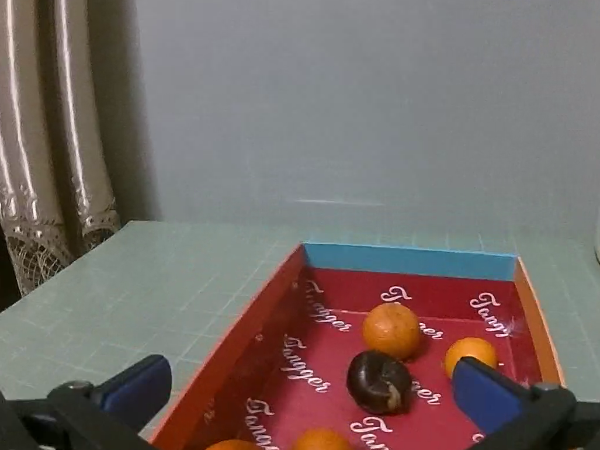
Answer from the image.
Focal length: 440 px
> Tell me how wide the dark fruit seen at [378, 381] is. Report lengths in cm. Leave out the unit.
3.7
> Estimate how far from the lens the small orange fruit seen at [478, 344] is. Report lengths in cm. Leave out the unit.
24.4
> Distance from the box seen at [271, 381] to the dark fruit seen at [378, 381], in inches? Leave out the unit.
2.9
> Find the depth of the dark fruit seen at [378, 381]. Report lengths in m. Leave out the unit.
0.233
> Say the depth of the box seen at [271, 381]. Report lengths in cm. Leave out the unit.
26.9
